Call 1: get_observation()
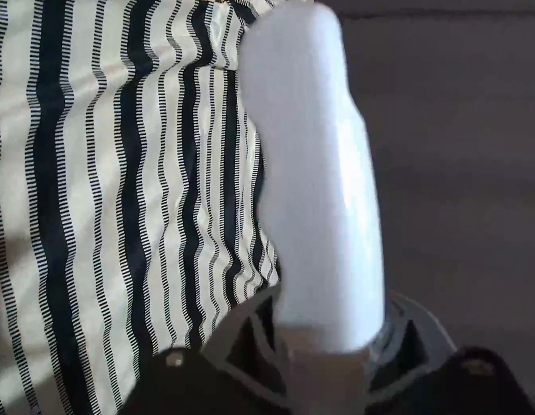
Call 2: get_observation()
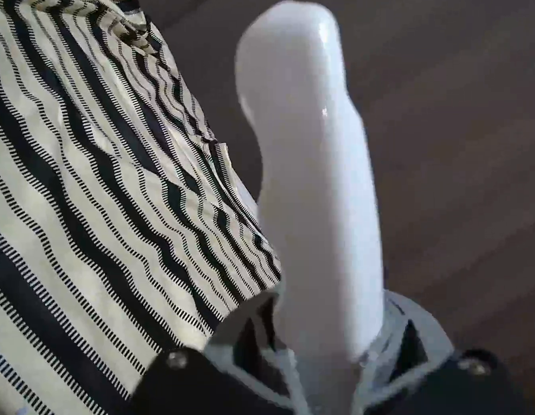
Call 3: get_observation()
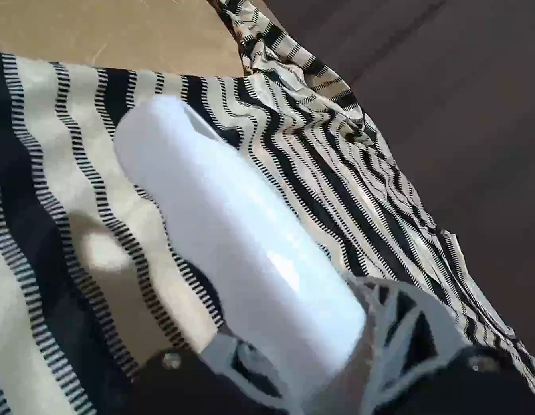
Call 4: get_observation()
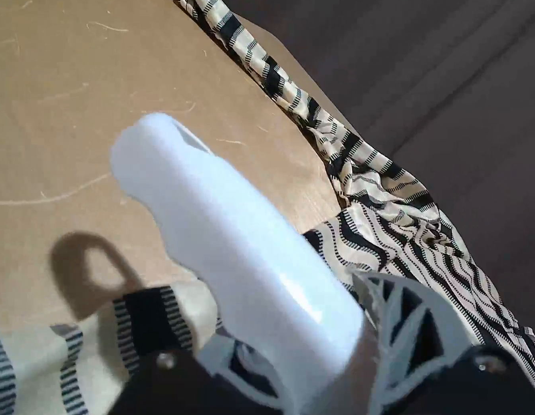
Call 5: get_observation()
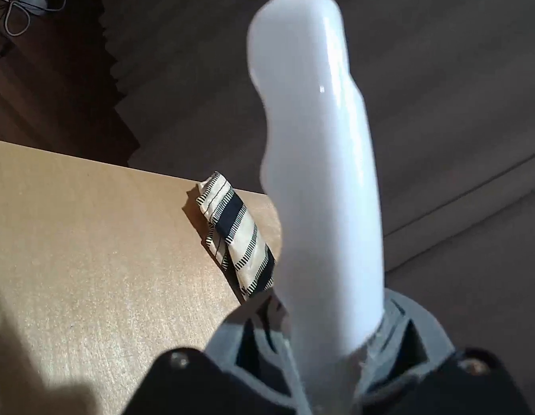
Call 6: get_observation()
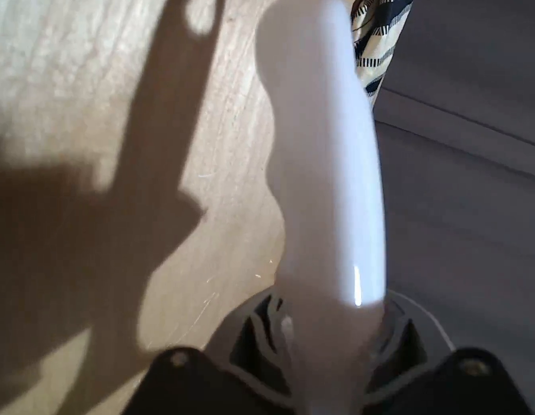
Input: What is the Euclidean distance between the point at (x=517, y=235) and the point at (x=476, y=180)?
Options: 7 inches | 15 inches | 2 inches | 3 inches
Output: 7 inches
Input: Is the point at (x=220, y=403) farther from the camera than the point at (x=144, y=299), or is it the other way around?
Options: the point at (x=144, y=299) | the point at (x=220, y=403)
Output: the point at (x=144, y=299)
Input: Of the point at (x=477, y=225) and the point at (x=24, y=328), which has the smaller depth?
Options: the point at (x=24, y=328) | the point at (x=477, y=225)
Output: the point at (x=24, y=328)
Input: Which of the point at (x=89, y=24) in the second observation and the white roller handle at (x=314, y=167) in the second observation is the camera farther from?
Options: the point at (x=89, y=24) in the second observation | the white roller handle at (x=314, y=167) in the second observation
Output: the point at (x=89, y=24) in the second observation
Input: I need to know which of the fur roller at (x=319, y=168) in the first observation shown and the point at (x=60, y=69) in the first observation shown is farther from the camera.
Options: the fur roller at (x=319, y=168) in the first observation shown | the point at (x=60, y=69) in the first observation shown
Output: the point at (x=60, y=69) in the first observation shown
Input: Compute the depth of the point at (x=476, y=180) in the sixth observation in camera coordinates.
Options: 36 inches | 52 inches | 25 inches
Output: 36 inches
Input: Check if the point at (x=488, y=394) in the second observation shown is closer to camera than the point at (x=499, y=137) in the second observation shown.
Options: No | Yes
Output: Yes
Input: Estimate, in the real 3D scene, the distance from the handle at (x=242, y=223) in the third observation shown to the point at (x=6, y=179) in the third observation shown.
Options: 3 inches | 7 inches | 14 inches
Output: 3 inches
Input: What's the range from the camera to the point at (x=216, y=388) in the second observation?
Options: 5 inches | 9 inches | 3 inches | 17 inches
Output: 3 inches
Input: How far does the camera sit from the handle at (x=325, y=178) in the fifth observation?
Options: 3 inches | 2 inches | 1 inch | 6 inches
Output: 3 inches
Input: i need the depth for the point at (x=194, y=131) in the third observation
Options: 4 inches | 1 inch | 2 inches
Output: 4 inches
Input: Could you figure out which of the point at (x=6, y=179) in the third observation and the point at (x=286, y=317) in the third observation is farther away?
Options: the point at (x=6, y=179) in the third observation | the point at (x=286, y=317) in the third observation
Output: the point at (x=6, y=179) in the third observation
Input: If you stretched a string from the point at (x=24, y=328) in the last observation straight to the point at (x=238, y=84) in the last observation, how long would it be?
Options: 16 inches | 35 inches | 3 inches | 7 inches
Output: 3 inches
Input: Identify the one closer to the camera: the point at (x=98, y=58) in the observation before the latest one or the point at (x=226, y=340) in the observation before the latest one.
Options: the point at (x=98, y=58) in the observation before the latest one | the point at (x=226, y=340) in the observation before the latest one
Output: the point at (x=226, y=340) in the observation before the latest one
